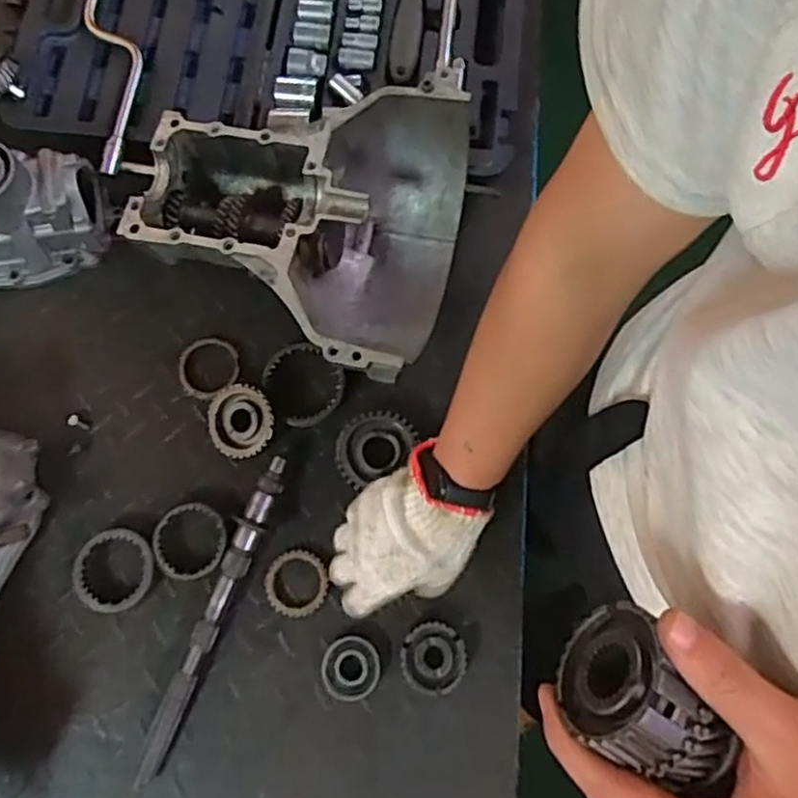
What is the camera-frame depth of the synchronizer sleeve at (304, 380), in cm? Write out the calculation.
Opposite edges: (303, 341), (303, 429)
Actual span parallel to the image plane ≈ 8.7 cm
Span in pixels = 429 - 341 = 88 px
Focal length ≈ 710 px
Depth = focal length × actual span / span in pixels = 710 × 8.7 / 88 = 70.2 cm
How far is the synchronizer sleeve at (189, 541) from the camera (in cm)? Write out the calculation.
Opposite edges: (189, 501), (189, 582)
Actual span parallel to the image plane ≈ 7.5 cm
Span in pixels = 582 - 501 = 81 px
Depth = focal length × actual span / span in pixels = 710 × 7.5 / 81 = 65.7 cm
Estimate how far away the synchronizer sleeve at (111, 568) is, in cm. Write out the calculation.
Opposite edges: (113, 527), (113, 614)
Actual span parallel to the image plane ≈ 8.0 cm
Span in pixels = 614 - 527 = 87 px
Depth = focal length × actual span / span in pixels = 710 × 8.0 / 87 = 65.3 cm
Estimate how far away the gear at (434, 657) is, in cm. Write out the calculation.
Opposite edges: (434, 620), (434, 695)
Actual span parallel to the image plane ≈ 6.6 cm
Span in pixels = 695 - 620 = 75 px
Depth = focal length × actual span / span in pixels = 710 × 6.6 / 75 = 62.5 cm
